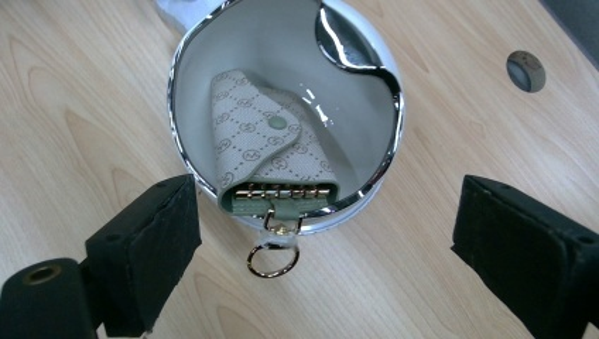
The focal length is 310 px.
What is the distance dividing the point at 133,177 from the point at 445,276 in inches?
10.26

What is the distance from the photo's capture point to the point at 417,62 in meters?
0.30

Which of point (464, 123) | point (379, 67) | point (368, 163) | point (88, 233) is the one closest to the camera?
point (379, 67)

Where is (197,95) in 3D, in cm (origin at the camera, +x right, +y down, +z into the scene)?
(-6.4, -4.7, 19.4)

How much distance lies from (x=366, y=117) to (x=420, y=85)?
13.9cm

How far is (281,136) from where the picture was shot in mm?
164

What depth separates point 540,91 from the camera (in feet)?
1.05

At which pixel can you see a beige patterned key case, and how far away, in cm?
[262, 141], 15.8 cm

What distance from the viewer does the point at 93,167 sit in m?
0.22

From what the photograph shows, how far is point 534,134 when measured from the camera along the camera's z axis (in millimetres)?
306

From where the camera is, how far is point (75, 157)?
21.9 centimetres

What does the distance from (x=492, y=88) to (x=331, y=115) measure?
0.20 metres

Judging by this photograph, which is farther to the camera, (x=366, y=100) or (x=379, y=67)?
(x=366, y=100)

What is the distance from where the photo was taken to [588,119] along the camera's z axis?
0.33 metres

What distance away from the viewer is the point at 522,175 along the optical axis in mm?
292

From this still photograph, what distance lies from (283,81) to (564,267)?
0.18 m

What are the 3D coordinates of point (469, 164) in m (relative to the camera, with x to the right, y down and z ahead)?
(0.159, -0.005, 0.283)

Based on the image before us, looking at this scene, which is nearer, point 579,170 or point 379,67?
point 379,67
